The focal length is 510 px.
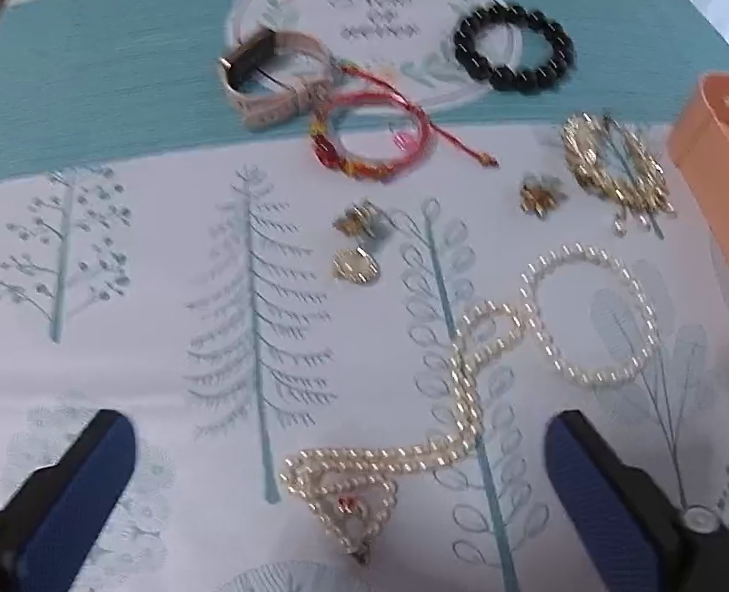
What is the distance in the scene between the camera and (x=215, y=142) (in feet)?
0.869

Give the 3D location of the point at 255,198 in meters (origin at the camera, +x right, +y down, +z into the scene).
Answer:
(-0.055, -0.049, 0.249)

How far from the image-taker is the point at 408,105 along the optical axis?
10.86 inches

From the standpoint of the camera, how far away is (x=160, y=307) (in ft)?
0.729

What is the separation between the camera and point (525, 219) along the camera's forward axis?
0.249 m

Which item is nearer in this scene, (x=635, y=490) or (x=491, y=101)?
(x=635, y=490)

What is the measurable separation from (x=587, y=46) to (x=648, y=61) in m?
0.054

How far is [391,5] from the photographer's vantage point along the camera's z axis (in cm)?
32.8

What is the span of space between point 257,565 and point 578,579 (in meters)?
0.131

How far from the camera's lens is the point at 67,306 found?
8.65 inches

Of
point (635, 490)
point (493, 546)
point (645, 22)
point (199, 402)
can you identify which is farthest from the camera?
point (645, 22)

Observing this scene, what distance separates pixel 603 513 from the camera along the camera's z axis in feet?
0.258

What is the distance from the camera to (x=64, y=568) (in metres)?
0.067

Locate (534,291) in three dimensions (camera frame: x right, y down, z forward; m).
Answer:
(0.080, -0.001, 0.232)

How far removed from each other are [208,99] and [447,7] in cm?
18.9

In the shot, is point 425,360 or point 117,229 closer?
point 425,360

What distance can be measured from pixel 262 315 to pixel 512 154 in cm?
16.1

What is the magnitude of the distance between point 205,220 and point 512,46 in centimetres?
23.7

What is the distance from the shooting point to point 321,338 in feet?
0.720

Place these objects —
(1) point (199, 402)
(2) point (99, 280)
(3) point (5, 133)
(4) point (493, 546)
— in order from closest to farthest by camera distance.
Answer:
(4) point (493, 546) < (1) point (199, 402) < (2) point (99, 280) < (3) point (5, 133)

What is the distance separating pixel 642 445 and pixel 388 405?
11.9 cm

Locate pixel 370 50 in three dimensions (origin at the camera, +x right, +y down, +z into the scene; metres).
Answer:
(0.005, -0.158, 0.303)
